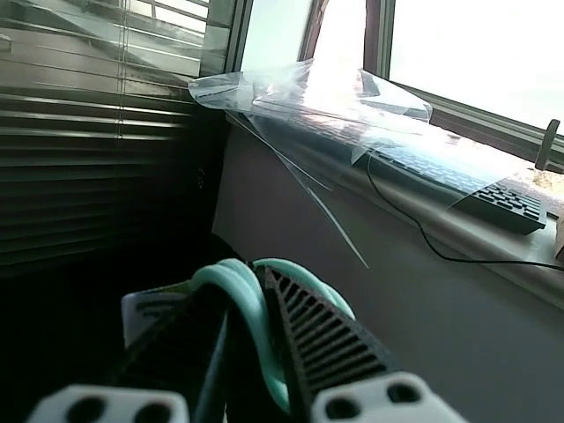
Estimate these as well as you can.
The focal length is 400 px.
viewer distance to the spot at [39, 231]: 615mm
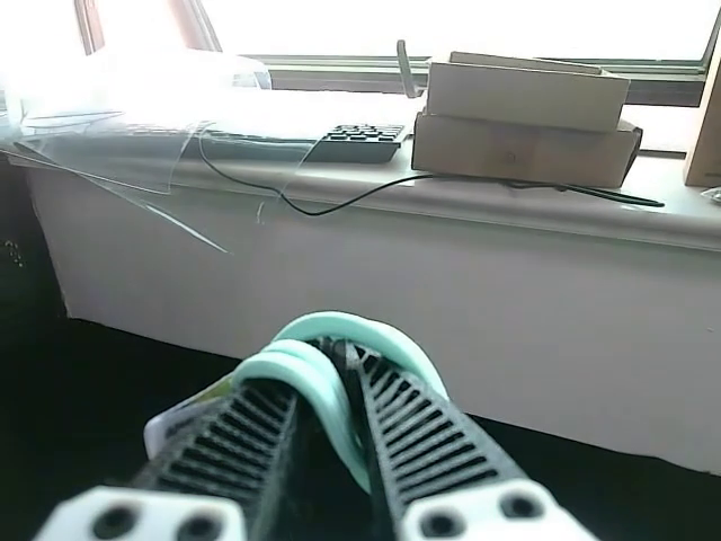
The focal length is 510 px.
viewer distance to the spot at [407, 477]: 86mm
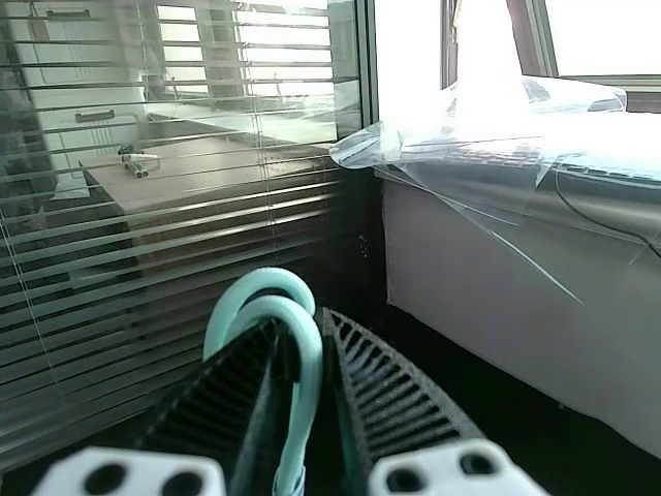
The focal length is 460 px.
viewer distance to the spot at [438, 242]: 692mm
